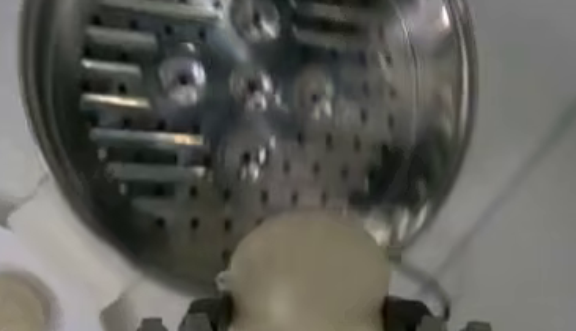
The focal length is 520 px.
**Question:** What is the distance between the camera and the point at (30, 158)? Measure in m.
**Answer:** I'd say 0.475 m.

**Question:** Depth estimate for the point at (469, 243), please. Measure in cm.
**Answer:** I'd say 61.6 cm.

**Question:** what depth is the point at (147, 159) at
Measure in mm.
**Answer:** It's about 365 mm away.

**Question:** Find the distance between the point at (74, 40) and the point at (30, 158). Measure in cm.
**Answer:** About 17.7 cm apart.

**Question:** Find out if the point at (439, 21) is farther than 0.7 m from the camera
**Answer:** No

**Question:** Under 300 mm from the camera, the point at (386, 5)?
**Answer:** No

